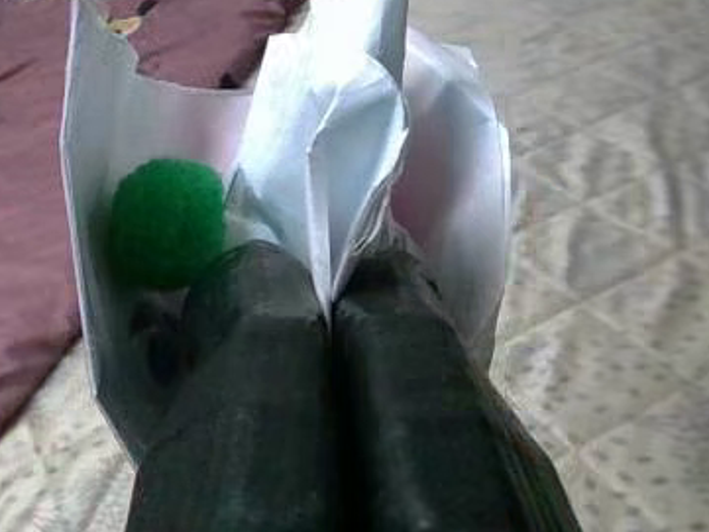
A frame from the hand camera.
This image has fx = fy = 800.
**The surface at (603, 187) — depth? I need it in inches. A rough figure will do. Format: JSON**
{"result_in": 29}

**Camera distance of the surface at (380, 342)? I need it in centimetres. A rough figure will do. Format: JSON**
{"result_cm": 7}

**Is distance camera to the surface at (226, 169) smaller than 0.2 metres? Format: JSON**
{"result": true}

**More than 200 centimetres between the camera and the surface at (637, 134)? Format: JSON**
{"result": false}

